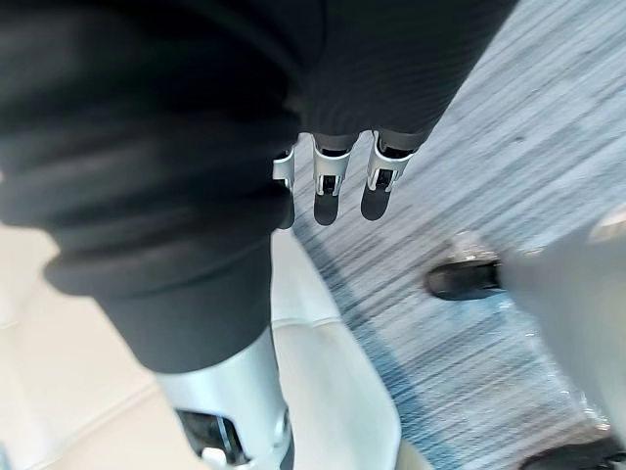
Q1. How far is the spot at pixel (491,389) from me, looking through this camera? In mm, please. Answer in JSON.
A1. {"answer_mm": 512}

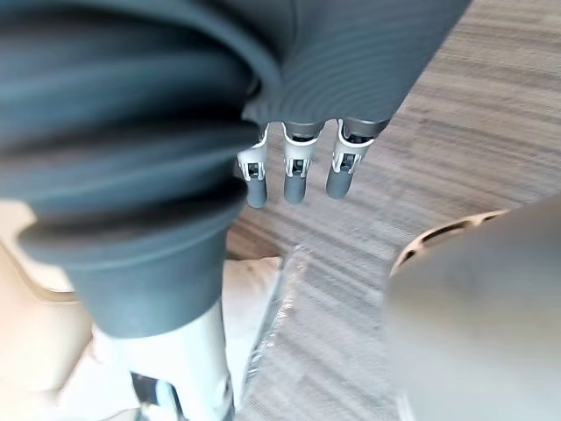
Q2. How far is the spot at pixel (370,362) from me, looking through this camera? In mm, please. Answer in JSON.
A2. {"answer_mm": 587}

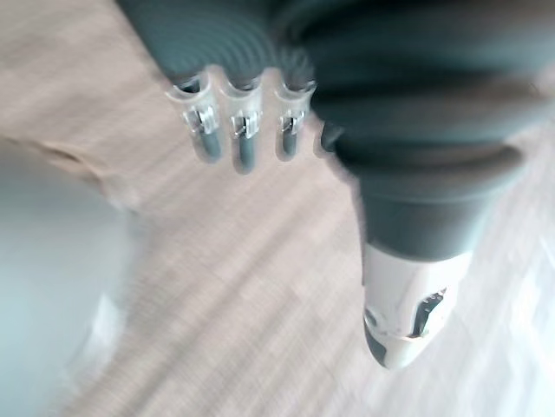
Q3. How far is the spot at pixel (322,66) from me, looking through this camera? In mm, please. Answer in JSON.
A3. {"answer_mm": 72}

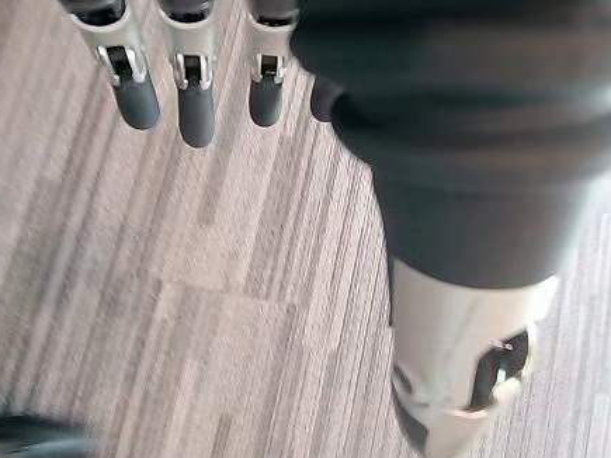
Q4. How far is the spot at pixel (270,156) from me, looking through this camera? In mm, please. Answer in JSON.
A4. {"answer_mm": 709}

